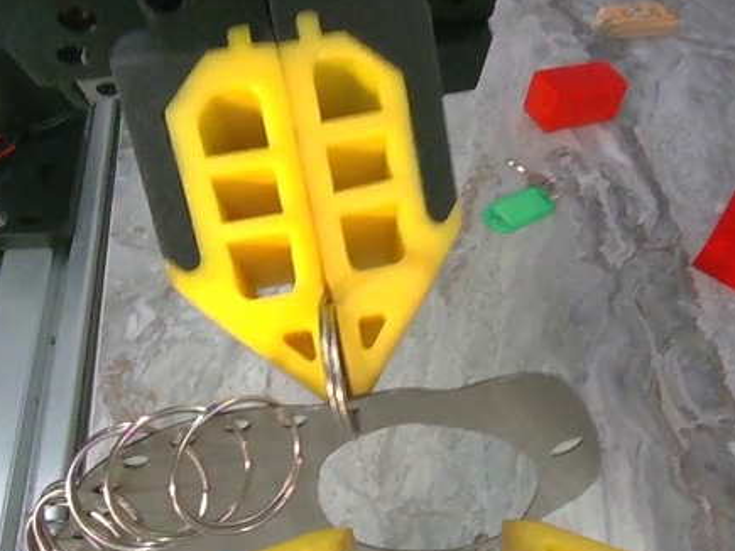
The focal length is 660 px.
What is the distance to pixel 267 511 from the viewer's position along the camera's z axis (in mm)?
123

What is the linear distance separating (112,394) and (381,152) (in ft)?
0.727

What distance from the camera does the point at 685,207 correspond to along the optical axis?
0.404m

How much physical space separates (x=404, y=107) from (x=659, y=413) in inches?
10.01

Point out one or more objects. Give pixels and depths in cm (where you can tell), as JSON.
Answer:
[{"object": "keyring", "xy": [335, 365]}, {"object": "green key", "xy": [519, 210], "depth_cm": 38.3}]

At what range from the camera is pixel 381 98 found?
0.111 m

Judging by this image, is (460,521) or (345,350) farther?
(460,521)

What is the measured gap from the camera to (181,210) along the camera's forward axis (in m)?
0.110

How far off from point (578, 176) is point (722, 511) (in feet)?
0.716

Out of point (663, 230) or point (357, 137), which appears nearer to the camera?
point (357, 137)

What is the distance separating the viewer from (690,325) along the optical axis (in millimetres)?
341

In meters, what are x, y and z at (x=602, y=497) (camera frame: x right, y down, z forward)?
(0.102, 0.097, 0.275)

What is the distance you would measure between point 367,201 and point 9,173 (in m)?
0.312

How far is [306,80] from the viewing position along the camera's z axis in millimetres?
109

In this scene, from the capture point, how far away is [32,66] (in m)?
0.132

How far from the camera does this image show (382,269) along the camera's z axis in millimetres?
113

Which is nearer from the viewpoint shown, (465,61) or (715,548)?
(465,61)

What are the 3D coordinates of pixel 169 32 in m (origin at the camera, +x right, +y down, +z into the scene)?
(-0.032, -0.039, 0.111)
